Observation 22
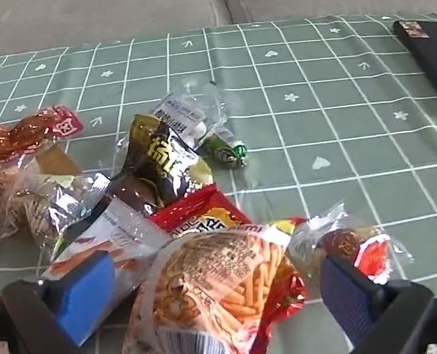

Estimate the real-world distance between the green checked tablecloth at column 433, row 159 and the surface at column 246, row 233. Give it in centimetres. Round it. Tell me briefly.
About 22 cm, straight-line.
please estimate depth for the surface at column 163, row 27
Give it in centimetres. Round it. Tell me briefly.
Close to 59 cm.
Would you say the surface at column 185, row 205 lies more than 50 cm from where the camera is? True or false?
False.
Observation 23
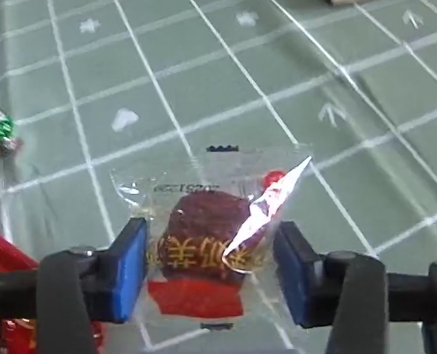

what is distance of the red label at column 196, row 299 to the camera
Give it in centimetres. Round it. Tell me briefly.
12 cm or so.
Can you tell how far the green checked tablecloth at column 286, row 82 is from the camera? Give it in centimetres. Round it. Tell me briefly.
Close to 25 cm.
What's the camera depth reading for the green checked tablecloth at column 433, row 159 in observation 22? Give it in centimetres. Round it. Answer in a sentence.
The green checked tablecloth at column 433, row 159 in observation 22 sits about 33 cm away.
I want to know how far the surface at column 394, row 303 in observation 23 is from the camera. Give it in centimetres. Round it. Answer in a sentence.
I'd say 9 cm.
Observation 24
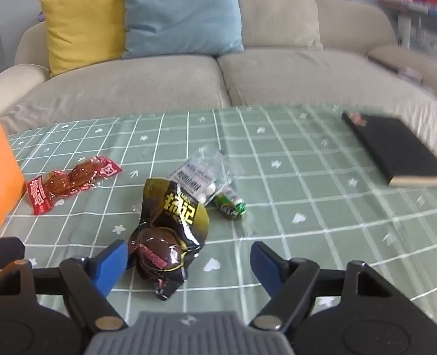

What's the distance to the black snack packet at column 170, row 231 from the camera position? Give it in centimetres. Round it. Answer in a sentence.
I'd estimate 23 cm.
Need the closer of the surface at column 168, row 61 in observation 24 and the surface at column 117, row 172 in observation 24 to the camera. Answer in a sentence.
Pretty sure it's the surface at column 117, row 172 in observation 24.
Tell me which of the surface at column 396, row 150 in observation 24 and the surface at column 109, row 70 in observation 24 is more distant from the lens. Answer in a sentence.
The surface at column 109, row 70 in observation 24 is deeper.
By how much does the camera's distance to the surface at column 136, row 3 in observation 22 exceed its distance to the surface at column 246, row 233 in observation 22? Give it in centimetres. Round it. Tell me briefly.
Close to 46 cm.
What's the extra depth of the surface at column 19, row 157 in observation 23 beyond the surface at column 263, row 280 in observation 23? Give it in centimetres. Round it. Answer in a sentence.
The surface at column 19, row 157 in observation 23 sits 11 cm further back.
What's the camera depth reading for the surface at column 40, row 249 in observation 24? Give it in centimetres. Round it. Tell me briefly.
Roughly 24 cm from the viewpoint.
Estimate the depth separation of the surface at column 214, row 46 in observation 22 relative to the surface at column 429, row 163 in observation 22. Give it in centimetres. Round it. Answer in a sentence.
It's 18 cm deeper.
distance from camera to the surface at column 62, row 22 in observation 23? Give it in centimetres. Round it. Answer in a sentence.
It's about 31 cm away.
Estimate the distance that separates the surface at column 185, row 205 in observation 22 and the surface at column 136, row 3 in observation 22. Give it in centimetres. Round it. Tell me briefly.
roughly 47 cm
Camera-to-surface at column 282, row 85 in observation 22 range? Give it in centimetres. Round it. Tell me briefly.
Close to 43 cm.
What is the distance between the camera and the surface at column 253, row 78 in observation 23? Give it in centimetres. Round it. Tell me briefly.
26 cm or so.
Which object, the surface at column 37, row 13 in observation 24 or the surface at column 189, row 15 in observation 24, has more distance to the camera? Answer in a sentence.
It's the surface at column 37, row 13 in observation 24.
